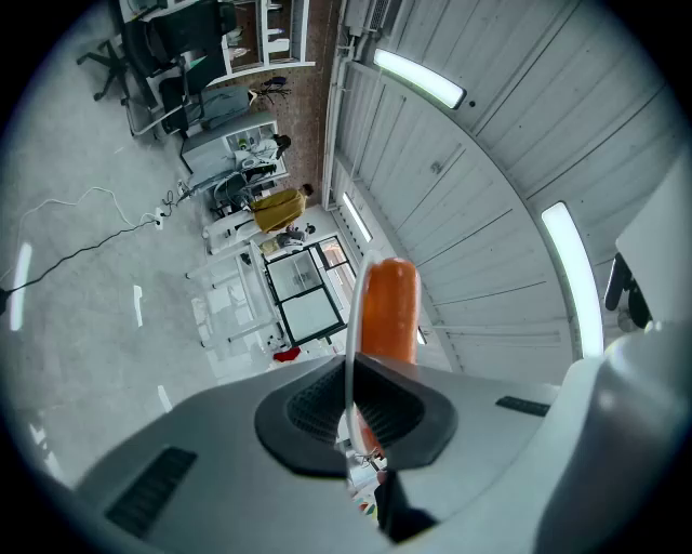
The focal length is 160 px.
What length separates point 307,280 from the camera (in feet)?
5.570

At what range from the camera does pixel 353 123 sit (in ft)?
8.053

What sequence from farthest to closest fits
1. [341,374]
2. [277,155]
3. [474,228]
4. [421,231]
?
[421,231] → [277,155] → [474,228] → [341,374]

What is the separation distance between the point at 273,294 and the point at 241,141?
8.265ft

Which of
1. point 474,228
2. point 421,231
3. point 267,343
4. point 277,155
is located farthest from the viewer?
point 267,343

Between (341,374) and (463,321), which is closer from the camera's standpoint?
(341,374)

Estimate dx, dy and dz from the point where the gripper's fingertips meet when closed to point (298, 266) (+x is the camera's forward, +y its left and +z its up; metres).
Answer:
(1.607, 0.532, 0.140)

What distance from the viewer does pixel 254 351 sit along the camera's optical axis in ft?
6.933

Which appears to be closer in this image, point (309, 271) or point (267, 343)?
point (309, 271)

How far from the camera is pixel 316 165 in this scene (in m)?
3.435

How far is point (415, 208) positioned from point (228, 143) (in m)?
2.993

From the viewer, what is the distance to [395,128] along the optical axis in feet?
5.767

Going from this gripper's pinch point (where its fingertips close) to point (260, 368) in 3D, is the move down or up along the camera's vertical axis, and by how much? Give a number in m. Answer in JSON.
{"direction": "down", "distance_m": 1.304}

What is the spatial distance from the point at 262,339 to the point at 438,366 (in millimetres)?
3583

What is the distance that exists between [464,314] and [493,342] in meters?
0.562

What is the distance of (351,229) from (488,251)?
3652 millimetres

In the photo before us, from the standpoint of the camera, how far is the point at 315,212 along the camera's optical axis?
4889 mm

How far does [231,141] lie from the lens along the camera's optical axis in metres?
1.739

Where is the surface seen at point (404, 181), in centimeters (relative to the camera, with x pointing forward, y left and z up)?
(211.4, -83.2, 136.0)

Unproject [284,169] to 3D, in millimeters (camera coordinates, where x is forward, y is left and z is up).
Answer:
(2277, 1011, 1705)

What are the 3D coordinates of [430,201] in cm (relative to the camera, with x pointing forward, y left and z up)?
(187.8, -107.6, 94.5)

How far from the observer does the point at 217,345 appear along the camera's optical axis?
1355 mm

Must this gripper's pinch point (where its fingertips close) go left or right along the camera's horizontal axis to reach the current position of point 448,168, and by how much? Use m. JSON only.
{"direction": "right", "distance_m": 1.097}

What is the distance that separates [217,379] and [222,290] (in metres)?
1.213

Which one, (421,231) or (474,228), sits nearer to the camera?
(474,228)

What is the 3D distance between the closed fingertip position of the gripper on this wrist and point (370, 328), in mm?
17

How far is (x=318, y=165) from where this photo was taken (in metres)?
3.461
